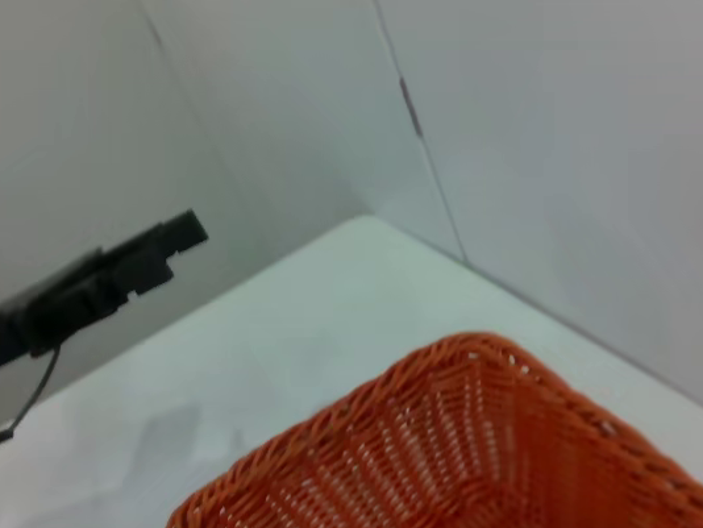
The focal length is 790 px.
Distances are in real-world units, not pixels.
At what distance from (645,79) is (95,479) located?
0.574 metres

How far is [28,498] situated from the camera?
2.410 ft

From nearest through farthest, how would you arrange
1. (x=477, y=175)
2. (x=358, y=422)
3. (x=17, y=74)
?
(x=358, y=422) → (x=477, y=175) → (x=17, y=74)

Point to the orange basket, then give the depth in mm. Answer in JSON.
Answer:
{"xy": [481, 493], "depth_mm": 477}

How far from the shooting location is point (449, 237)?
704 mm

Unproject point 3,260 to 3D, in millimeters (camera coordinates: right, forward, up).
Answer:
(-486, 1148, 5)

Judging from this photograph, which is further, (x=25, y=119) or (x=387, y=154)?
(x=25, y=119)

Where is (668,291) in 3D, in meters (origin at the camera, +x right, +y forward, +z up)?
(0.179, 0.447, -0.016)

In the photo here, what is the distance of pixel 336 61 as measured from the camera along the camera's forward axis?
0.699 meters

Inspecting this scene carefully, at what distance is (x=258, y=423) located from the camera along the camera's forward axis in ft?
2.255

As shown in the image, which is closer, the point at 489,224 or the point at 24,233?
the point at 489,224

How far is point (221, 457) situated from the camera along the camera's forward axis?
66.8cm

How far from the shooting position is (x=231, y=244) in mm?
1307

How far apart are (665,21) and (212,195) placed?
0.989 meters

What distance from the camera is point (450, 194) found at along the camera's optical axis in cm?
65.7

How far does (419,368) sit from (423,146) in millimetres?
257

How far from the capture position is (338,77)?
0.714m

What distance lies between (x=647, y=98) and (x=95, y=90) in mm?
911
